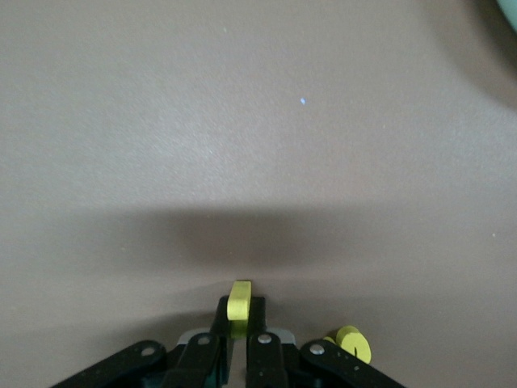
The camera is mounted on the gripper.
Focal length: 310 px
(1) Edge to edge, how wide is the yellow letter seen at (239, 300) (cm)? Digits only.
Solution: 1.0
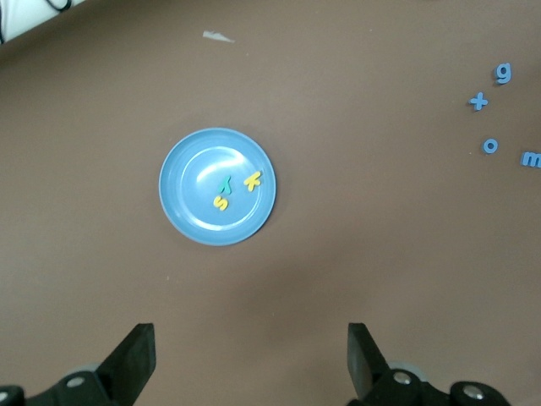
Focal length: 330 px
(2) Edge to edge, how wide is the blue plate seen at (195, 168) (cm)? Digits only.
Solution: 20.0
